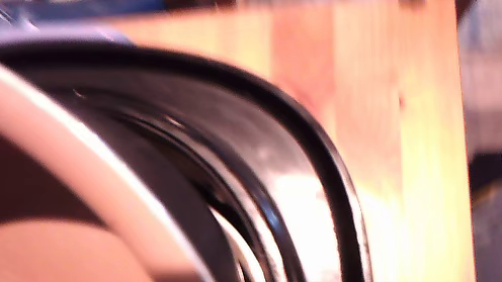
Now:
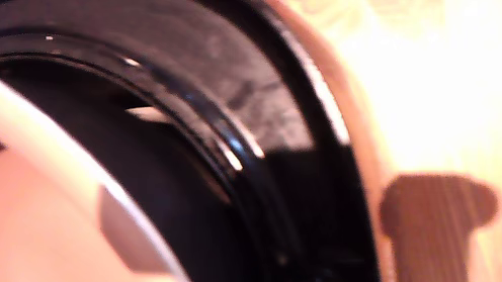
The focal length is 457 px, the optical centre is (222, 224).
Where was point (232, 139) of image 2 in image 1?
[270, 216]
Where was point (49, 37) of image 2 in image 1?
[129, 103]
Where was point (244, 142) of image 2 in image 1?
[277, 219]
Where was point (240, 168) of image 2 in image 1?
[269, 239]
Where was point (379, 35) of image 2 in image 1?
hidden
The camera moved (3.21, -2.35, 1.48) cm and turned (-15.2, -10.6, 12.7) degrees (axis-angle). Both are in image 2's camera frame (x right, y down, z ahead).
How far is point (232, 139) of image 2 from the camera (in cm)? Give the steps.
Same point in image 1: (270, 216)
Lens distortion: small
Corrected for the turn = (270, 216) rotated by (15.2, 10.6, -12.7) degrees = (345, 68)
Disparity in x = 345 − 232 = 113 px
Pixels from centre = 345 − 222 = 123 px
Depth = (focal length × move right − pixels from centre × move ahead) ÷ disparity = (457 × 3.21 − 123 × 1.48) ÷ 113 = (1466.97 − 182.04) ÷ 113 = 1284.93 ÷ 113 = 11.4 cm
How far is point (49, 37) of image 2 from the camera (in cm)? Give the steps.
Same point in image 1: (129, 103)
Lens distortion: small
Corrected for the turn = (129, 103) rotated by (15.2, 10.6, -12.7) degrees = (169, -17)
Disparity in x = 169 − 49 = 120 px
Pixels from centre = 169 − 222 = -53 px
Depth = (focal length × move right − pixels from centre × move ahead) ÷ disparity = (457 × 3.21 − (-53) × 1.48) ÷ 120 = (1466.97 − (-78.44)) ÷ 120 = 1545.41 ÷ 120 = 12.9 cm
